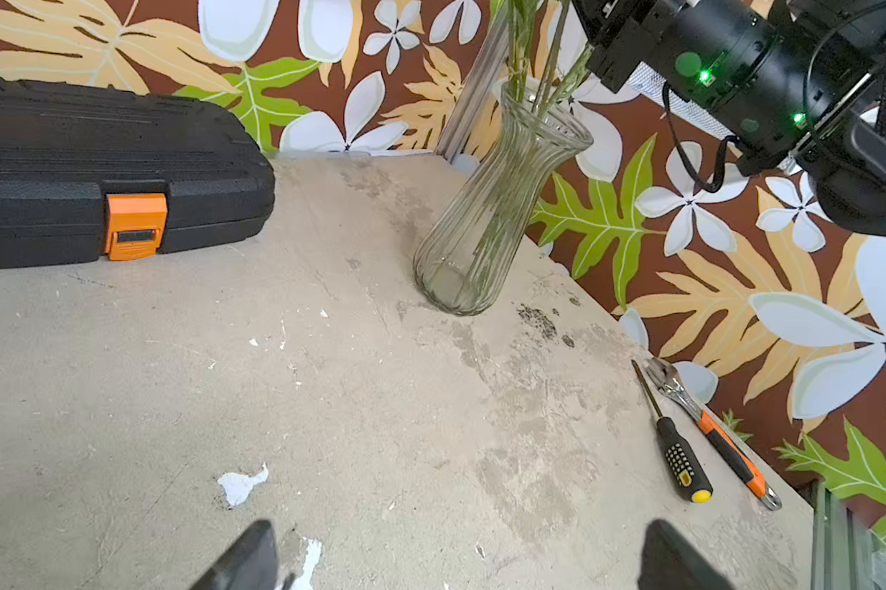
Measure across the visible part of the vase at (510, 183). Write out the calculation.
Physical span ≈ 21.8 cm
Edge pixels: (443, 309), (552, 107)
Span in pixels = sqrt((552 - 443)^2 + (309 - 107)^2) = 230 px
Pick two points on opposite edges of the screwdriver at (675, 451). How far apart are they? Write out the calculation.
Physical span ≈ 18.0 cm
Edge pixels: (633, 367), (701, 502)
Span in pixels = sqrt((701 - 633)^2 + (502 - 367)^2) = 151 px
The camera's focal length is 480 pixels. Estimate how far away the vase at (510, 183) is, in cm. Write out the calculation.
Distance = focal length * physical span / span in pixels = 480 * 21.8 / 230 = 45.5 cm
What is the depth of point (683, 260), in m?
0.69
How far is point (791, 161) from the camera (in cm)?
29.5
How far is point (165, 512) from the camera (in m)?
0.27
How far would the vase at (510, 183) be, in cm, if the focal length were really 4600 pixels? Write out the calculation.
Distance = focal length * physical span / span in pixels = 4600 * 21.8 / 230 = 436.0 cm
